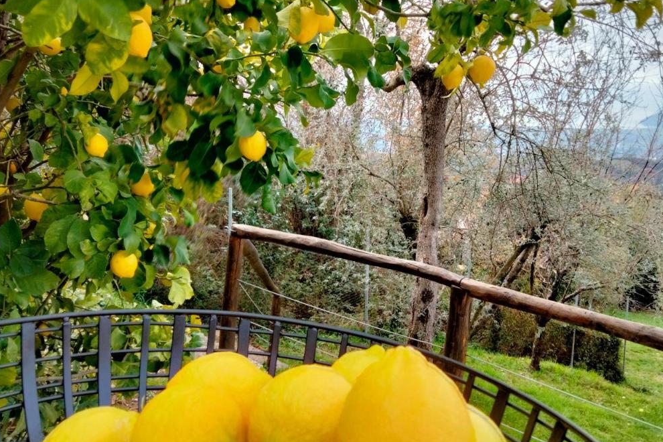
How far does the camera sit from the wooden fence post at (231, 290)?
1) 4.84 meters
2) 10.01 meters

1)

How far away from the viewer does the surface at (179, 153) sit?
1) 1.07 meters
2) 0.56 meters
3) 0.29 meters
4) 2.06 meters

4)

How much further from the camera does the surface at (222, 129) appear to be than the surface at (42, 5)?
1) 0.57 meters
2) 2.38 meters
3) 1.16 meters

1)

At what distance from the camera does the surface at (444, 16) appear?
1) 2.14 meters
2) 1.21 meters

1)

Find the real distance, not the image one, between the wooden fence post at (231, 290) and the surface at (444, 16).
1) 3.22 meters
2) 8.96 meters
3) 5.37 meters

1)

